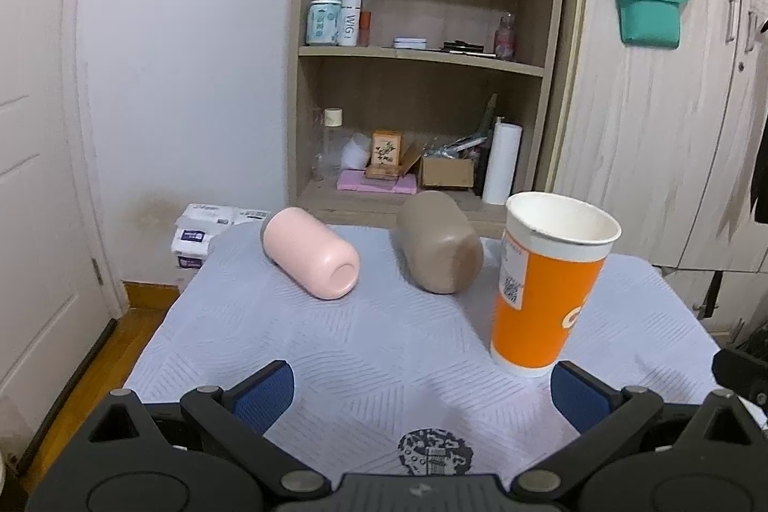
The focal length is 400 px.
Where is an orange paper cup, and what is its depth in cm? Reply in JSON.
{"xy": [558, 240], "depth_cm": 24.5}
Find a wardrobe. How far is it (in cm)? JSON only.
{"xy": [663, 130], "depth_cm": 65.5}
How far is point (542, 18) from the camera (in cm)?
65.1
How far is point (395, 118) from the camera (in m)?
0.97
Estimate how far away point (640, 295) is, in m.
0.45
